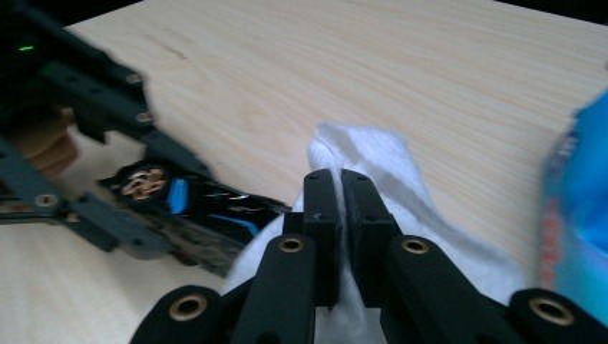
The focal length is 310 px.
[request] I need to know: is the blue wipes pack @ x=581, y=215 over 30cm from the camera?
[reply] No.
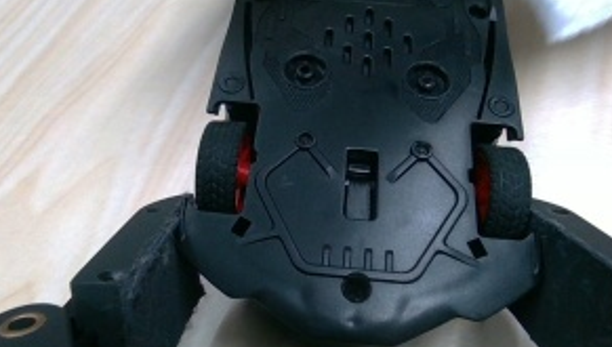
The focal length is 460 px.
[request] I need to know: is the black toy car @ x=366, y=139 over 3.5cm from the camera?
[reply] Yes.
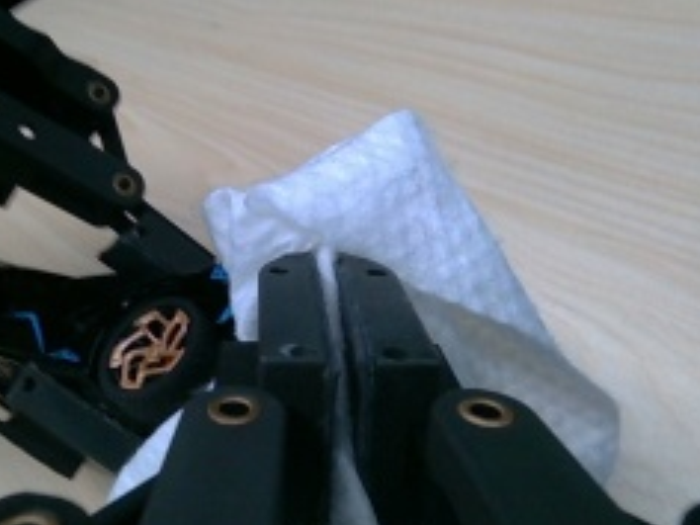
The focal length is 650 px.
[request] I need to know: is the spot at pixel x=120, y=84 over 60cm from the camera?
[reply] No.
